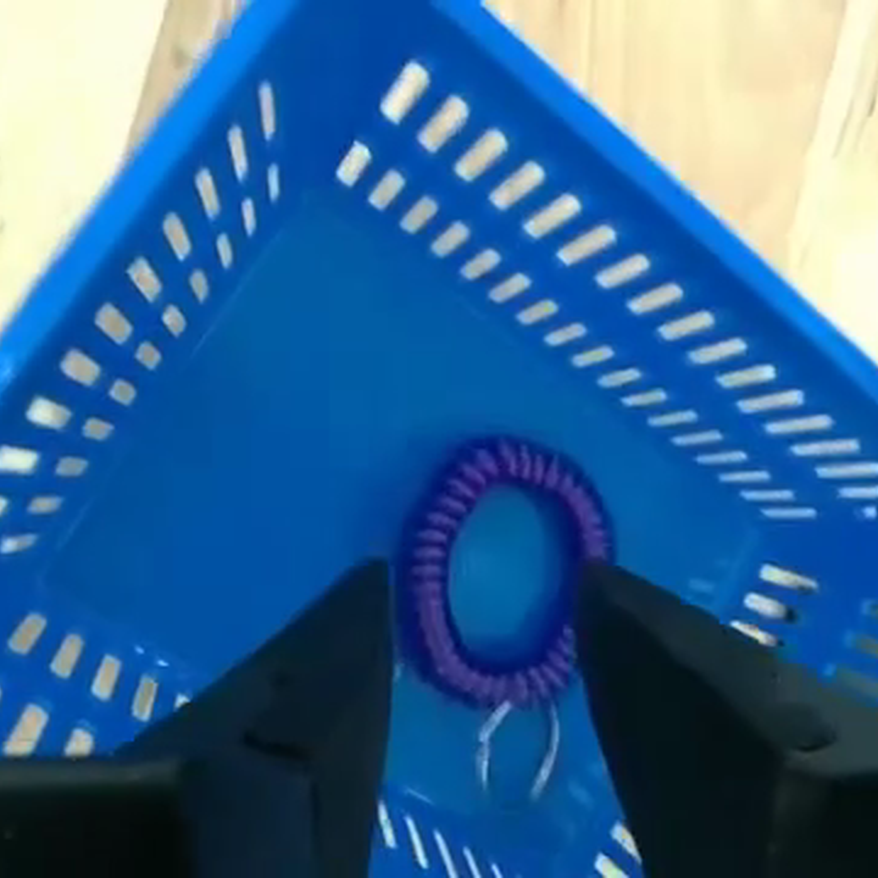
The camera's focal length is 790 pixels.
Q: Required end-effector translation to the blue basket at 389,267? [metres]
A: left 0.015, up 0.036 and forward 0.054
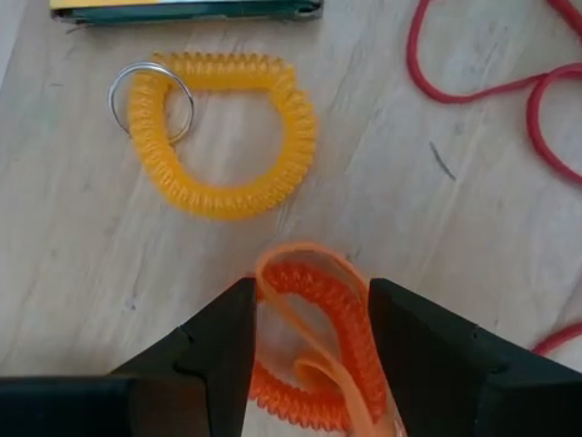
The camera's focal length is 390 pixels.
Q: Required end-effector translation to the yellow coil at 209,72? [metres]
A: left 0.030, up 0.058 and forward 0.021
